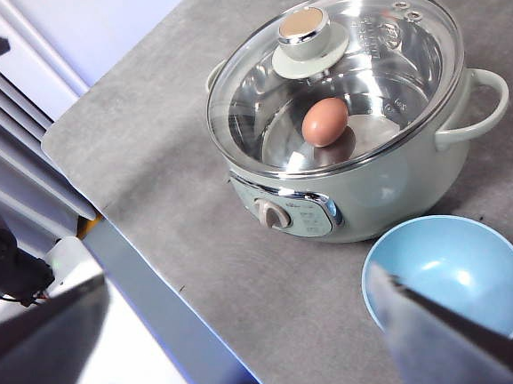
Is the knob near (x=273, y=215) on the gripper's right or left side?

Right.

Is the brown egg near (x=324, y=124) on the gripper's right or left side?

Right.

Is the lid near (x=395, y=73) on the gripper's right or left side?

Right.

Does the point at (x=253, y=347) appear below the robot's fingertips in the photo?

Yes.

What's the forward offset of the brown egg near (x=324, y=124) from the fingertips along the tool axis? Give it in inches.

Approx. 11.9 in.

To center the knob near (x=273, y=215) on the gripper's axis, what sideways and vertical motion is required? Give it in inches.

1.1 in right, then 2.9 in down.

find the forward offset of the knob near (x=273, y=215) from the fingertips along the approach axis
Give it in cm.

Approx. 23.3 cm.

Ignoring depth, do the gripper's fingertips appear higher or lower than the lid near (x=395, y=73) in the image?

Lower.

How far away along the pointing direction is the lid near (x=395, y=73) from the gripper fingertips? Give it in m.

Approx. 0.334 m.

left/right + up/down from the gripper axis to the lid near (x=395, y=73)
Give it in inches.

6.4 in right, then 1.9 in up.

